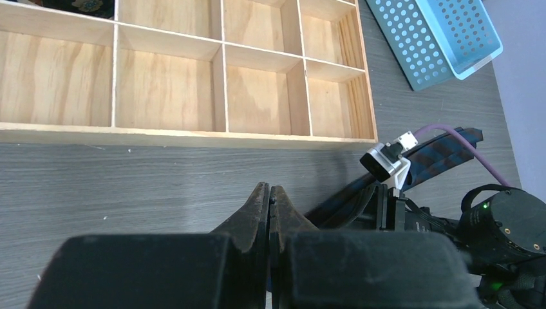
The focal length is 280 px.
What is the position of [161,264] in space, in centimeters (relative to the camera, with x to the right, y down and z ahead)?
(-1.3, 1.2, 3.2)

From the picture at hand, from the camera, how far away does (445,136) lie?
0.538 m

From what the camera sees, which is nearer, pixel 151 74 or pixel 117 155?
pixel 117 155

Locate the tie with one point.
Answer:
(445, 151)

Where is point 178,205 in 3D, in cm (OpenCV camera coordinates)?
(-10.5, 5.5, 31.1)

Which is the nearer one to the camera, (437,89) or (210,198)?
(210,198)

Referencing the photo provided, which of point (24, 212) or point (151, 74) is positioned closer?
point (24, 212)

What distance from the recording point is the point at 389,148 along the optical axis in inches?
12.91

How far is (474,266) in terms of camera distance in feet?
0.923

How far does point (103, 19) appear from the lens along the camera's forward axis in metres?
0.264

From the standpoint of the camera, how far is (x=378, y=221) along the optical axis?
294 millimetres

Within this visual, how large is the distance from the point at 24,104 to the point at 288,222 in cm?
30.6

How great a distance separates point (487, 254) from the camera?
0.831ft

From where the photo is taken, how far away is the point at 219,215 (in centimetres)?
32.8

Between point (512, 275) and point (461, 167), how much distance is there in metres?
0.328

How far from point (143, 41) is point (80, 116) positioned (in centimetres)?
10.2

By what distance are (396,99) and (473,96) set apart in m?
0.260

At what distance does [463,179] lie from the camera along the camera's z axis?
1.781 feet
